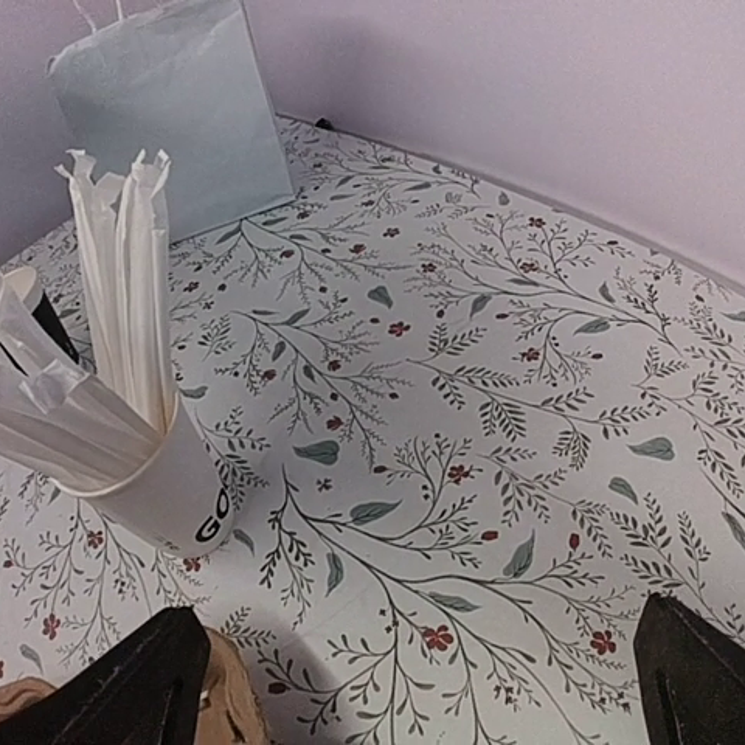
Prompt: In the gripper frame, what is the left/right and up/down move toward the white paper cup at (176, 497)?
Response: 0.125 m left, 0.084 m down

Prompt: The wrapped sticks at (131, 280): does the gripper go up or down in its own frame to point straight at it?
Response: up

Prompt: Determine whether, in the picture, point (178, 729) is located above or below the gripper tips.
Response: below

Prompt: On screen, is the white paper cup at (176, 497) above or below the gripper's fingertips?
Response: above

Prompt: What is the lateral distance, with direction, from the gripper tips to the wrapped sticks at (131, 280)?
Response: 0.125 m left

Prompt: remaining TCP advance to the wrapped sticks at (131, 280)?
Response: about 0.146 m

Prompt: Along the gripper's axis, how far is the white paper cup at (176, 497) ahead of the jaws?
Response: about 0.142 m

